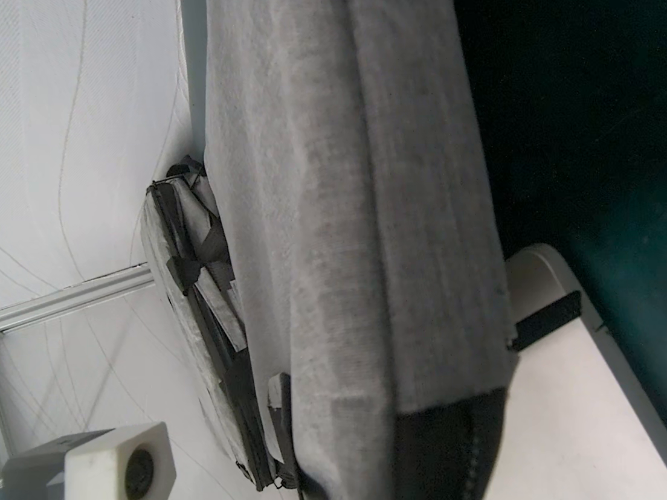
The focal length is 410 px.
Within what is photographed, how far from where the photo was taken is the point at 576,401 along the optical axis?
131mm

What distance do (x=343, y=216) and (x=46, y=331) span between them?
890 millimetres

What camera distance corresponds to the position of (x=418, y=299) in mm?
62

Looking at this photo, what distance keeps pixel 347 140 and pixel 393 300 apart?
24 mm

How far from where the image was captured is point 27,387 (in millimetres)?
742

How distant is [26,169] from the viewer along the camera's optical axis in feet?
1.83

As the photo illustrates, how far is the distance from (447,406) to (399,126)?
42 millimetres

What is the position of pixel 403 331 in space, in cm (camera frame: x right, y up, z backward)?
(1.1, -1.2, -6.1)

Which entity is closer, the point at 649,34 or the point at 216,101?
the point at 649,34

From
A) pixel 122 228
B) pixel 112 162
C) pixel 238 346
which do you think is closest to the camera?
pixel 238 346

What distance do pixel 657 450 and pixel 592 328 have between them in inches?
1.51

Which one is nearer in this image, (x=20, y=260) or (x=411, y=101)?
(x=411, y=101)

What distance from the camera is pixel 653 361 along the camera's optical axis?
0.363 ft

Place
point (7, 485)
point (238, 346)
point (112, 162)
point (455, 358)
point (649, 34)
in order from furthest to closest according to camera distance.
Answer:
point (112, 162) > point (238, 346) > point (7, 485) > point (649, 34) > point (455, 358)

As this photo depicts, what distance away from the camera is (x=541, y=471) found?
0.15 m

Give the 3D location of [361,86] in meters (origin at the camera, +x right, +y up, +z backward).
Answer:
(0.005, 0.024, -0.066)

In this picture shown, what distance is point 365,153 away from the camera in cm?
6.4

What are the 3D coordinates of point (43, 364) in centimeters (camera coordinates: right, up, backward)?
(-49.5, -18.9, -76.2)

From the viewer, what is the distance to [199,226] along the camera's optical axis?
0.52m

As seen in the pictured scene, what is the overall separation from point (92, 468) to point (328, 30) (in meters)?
0.16

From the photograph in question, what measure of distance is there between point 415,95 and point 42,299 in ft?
2.92

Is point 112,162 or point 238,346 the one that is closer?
point 238,346

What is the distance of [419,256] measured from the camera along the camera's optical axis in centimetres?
6.3
